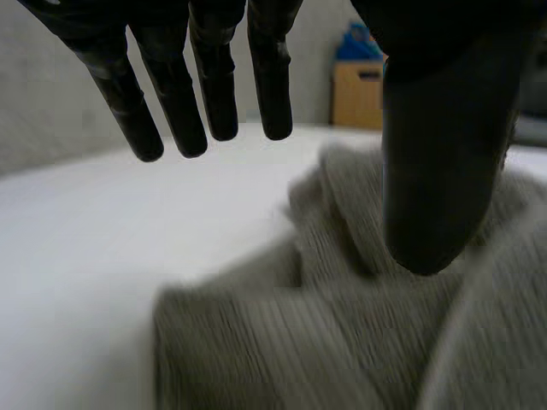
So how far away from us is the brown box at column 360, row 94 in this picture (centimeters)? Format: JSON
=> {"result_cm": 119}
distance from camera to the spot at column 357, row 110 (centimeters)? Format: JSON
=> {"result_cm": 121}
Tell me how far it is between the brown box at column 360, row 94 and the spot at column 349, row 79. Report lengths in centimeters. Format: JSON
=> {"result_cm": 7}
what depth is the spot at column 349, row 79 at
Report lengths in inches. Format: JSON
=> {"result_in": 48}
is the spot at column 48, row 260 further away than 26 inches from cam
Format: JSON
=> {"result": false}
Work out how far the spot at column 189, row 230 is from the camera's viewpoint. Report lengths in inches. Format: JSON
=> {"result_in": 14}
